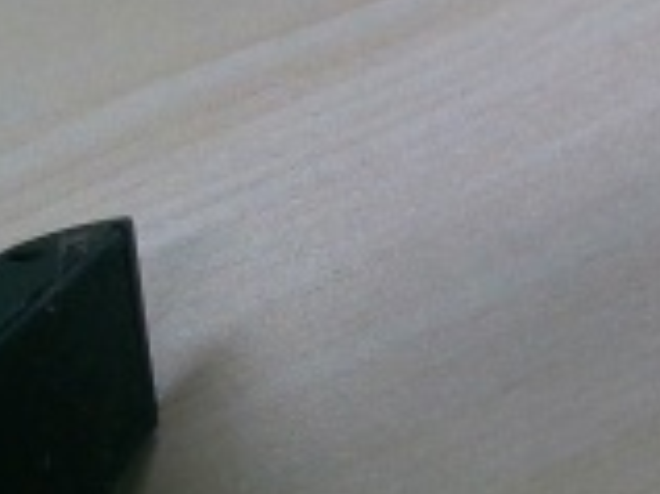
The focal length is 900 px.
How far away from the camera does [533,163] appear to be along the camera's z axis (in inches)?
4.35

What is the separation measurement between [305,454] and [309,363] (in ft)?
0.03

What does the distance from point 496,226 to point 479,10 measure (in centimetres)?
3.3

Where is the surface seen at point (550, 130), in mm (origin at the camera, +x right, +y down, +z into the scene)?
(28, -15, 112)

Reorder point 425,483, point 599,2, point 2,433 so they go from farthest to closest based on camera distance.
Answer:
point 599,2
point 425,483
point 2,433

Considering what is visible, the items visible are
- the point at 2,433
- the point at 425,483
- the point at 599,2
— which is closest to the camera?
the point at 2,433

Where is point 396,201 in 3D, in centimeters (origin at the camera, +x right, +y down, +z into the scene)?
(0.9, -0.6, 11.2)

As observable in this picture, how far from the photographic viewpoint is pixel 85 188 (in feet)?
0.40

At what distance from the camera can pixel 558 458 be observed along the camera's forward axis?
0.314 ft

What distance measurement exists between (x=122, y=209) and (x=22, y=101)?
2.3 cm

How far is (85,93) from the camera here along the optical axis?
4.99 inches

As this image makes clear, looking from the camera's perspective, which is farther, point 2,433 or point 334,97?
point 334,97

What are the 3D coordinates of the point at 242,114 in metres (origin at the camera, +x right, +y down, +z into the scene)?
(-0.011, -0.017, 0.121)

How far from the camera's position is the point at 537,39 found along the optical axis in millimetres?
118

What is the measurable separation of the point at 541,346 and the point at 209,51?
6.0cm

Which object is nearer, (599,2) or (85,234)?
(85,234)

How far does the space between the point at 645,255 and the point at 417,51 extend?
1.62 inches

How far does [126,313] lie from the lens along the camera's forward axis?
88 millimetres

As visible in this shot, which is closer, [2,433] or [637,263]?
[2,433]

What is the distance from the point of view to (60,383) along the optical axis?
7.9 centimetres

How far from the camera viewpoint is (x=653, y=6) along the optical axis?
11.7 cm

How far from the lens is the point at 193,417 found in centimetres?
10.6

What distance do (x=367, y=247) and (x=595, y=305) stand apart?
28 millimetres
